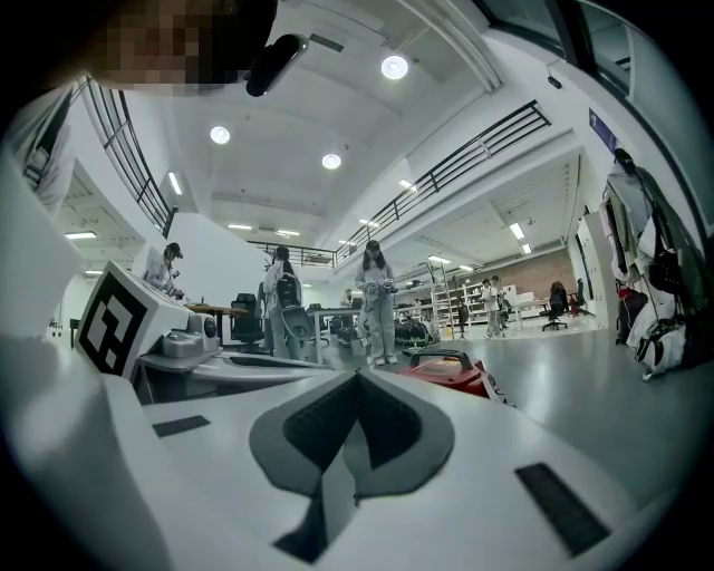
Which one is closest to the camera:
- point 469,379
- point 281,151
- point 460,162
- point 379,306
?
point 469,379

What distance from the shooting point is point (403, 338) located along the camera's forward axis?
2.892 meters

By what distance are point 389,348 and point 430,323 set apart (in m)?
1.336

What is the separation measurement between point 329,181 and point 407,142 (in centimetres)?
227.9

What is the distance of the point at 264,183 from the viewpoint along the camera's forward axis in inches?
155.06

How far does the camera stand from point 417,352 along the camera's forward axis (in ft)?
1.258

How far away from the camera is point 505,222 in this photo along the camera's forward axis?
118.12 inches

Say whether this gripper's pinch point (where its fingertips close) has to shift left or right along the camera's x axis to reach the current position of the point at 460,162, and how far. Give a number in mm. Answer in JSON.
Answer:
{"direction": "right", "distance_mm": 1938}

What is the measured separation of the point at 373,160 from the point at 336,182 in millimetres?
1205

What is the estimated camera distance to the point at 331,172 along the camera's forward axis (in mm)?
3966

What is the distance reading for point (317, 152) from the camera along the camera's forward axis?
3.355 m

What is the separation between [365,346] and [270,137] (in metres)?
4.766

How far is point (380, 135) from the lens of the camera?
3.045 meters

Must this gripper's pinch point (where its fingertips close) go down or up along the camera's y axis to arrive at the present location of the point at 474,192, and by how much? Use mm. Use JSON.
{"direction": "up", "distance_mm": 1631}

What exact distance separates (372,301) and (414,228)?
2.231m

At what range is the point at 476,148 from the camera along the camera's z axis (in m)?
2.133

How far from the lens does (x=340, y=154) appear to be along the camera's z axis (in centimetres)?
348.5

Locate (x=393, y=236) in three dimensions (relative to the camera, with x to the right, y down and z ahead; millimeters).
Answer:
(828, -1159, 3858)

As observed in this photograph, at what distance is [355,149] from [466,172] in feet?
8.425

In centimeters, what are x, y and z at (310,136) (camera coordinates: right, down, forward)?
(-105.8, -332.5, 294.9)

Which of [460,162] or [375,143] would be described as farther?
[375,143]

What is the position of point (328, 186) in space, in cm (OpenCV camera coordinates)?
(-85.8, -286.2, 441.6)

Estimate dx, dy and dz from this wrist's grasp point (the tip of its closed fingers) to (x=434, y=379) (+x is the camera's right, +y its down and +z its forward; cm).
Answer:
(14.2, 11.4, 15.5)

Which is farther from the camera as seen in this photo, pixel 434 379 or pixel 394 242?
pixel 394 242

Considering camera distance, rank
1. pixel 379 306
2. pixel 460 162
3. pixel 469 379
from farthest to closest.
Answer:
pixel 460 162 → pixel 379 306 → pixel 469 379

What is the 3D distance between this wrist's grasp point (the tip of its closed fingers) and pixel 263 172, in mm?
5250

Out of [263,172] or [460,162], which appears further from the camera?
[263,172]
